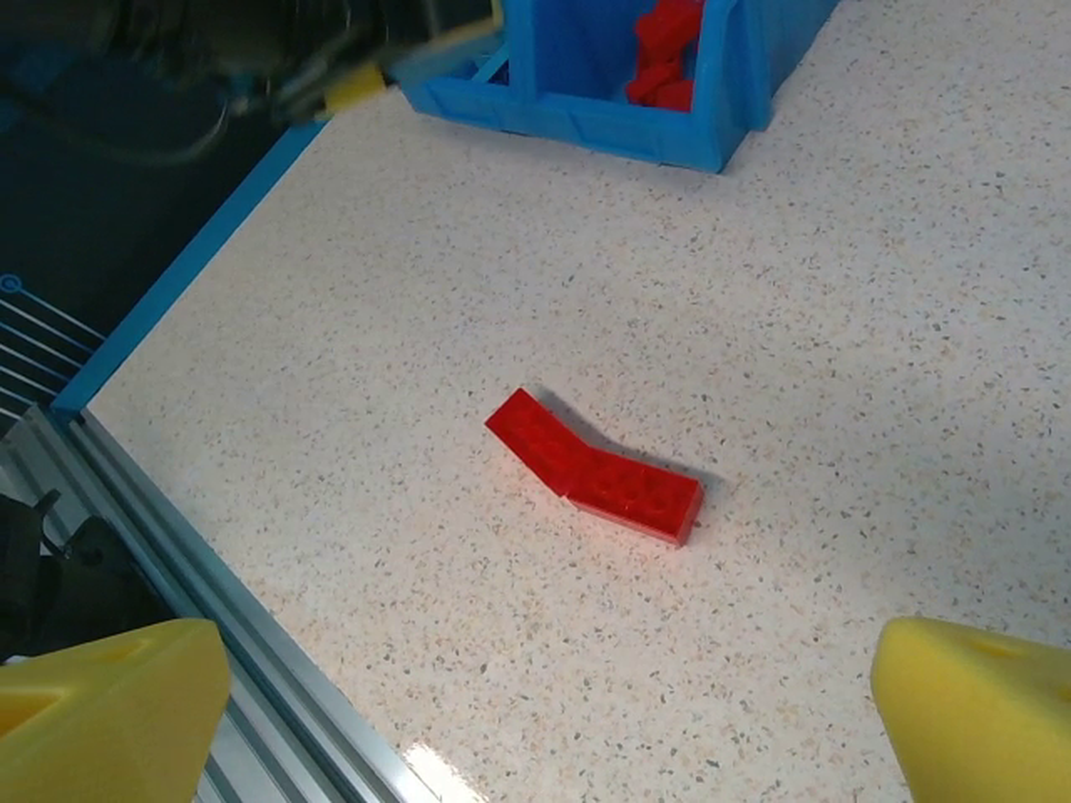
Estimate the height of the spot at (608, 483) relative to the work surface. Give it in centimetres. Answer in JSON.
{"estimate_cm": 2.1}

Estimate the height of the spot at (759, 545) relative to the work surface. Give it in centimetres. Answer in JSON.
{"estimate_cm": 0.0}

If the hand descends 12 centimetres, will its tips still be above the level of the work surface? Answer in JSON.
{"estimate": true}

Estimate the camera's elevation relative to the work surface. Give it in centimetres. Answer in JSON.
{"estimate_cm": 33.4}

